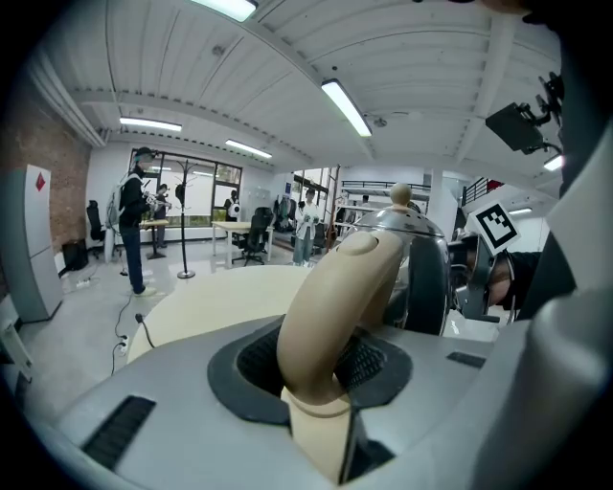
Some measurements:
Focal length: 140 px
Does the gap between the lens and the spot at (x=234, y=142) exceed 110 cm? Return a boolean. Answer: True
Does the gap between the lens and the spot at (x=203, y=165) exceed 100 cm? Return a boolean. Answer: True
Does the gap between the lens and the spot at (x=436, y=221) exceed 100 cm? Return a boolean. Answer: True
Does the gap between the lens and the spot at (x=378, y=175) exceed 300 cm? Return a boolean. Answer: True
